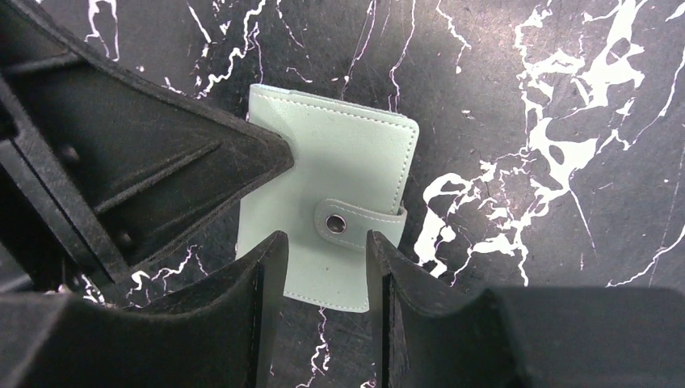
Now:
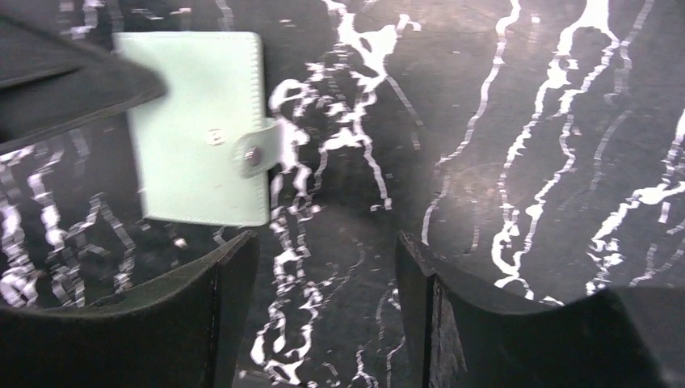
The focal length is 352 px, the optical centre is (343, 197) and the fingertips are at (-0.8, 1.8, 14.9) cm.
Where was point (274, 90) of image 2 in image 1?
[430, 182]
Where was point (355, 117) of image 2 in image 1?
[519, 226]
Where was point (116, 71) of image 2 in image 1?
[252, 145]
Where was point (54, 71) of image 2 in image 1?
[195, 155]
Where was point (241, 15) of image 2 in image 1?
[413, 96]
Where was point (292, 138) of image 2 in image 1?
[437, 233]
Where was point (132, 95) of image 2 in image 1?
[264, 172]
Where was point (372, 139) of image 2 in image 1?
[531, 251]
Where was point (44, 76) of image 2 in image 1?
[185, 163]
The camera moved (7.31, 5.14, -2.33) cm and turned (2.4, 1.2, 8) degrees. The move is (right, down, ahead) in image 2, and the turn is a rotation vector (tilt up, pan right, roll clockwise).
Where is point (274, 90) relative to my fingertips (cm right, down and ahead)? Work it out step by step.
In image 1: (430, 182)
Lens distortion: small
With the camera's turn undone = (430, 182) rotated by (-2.4, -1.2, -8) degrees = (420, 185)
Parallax in x = 420 − 274 = 146 px
Pixels from centre = 420 − 343 = 77 px
Depth = (focal length × move right − pixels from centre × move ahead) ÷ parallax = (352 × 7.31 − 77 × (-2.33)) ÷ 146 = (2573.12 − (-179.41)) ÷ 146 = 2752.53 ÷ 146 = 18.9 cm
Right of the camera = (x − centre x) × depth ÷ focal length = (274 − 343) × 18.9 ÷ 352 = -3.7 cm
Down from the camera = (y − centre y) × depth ÷ focal length = (90 − 197) × 18.9 ÷ 352 = -5.7 cm
From the fingertips = (right, down, depth) − fingertips = (-3.7, -5.7, 18.9) − (-0.8, 1.8, 14.9) = (-2.9, -7.5, 4.0) cm
Between the fingers? no
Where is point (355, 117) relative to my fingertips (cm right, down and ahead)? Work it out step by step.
In image 1: (519, 226)
Lens distortion: small
With the camera's turn undone = (519, 226) rotated by (-2.4, -1.2, -8) degrees = (514, 216)
Parallax in x = 514 − 355 = 159 px
Pixels from centre = 514 − 343 = 171 px
Depth = (focal length × move right − pixels from centre × move ahead) ÷ parallax = (352 × 7.31 − 171 × (-2.33)) ÷ 159 = (2573.12 − (-398.43)) ÷ 159 = 2971.55 ÷ 159 = 18.7 cm
Right of the camera = (x − centre x) × depth ÷ focal length = (355 − 343) × 18.7 ÷ 352 = 0.6 cm
Down from the camera = (y − centre y) × depth ÷ focal length = (117 − 197) × 18.7 ÷ 352 = -4.2 cm
From the fingertips = (right, down, depth) − fingertips = (0.6, -4.2, 18.7) − (-0.8, 1.8, 14.9) = (1.4, -6.0, 3.8) cm
Between the fingers? no
